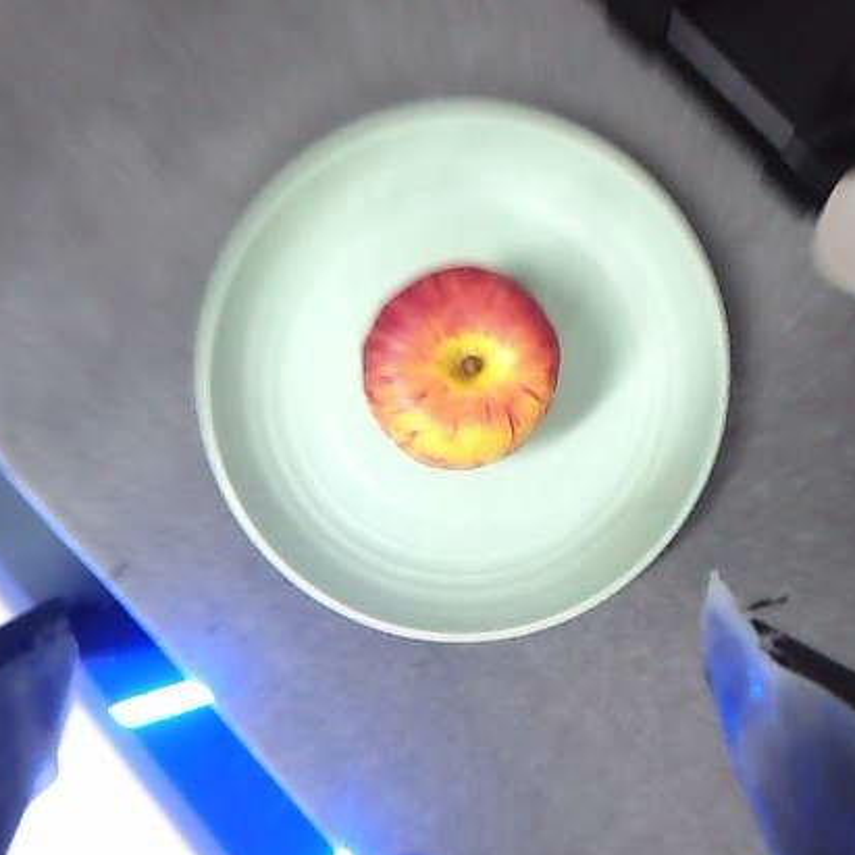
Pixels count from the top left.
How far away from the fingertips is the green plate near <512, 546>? 23.6 cm.
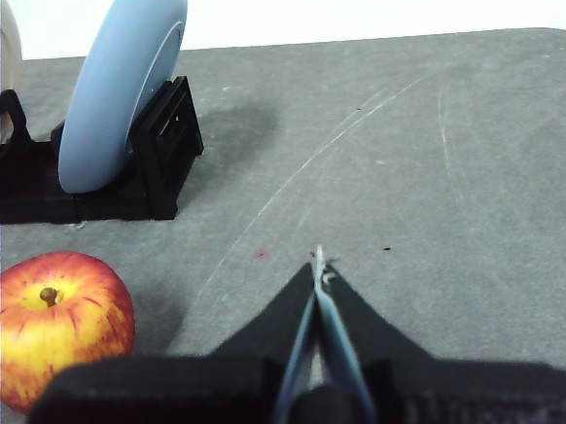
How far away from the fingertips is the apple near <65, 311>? 13.5 cm.
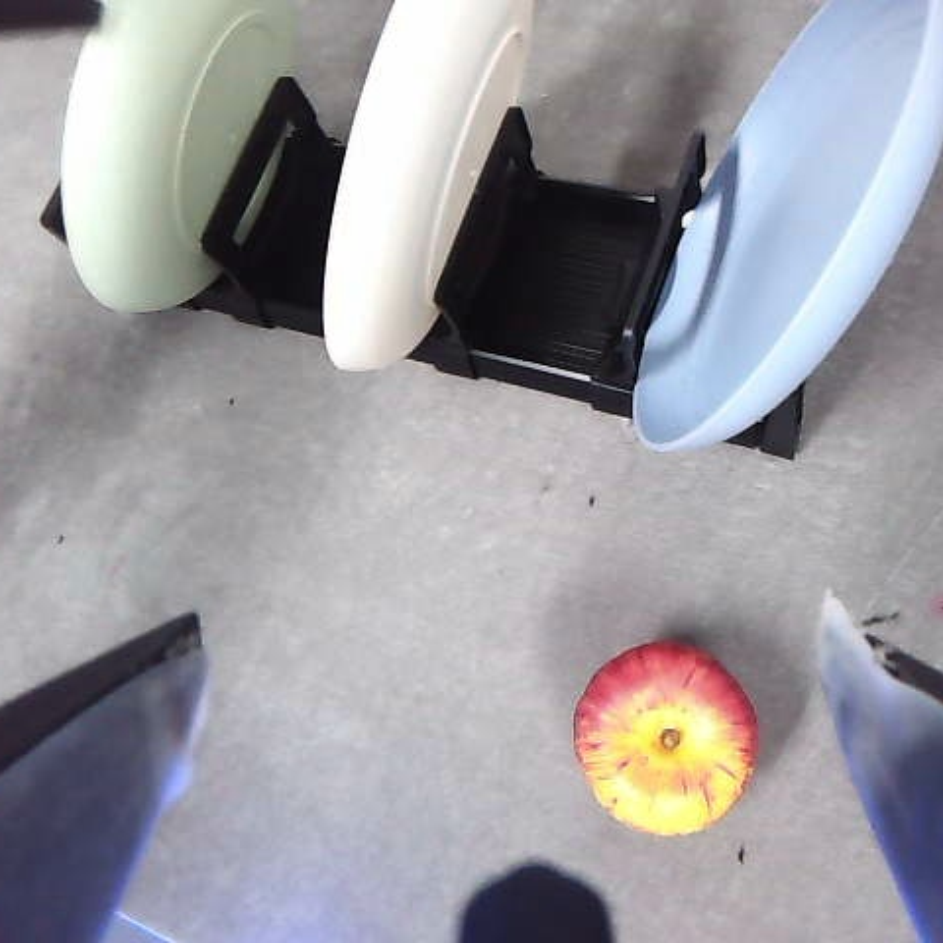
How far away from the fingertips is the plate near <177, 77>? 33.2 cm.
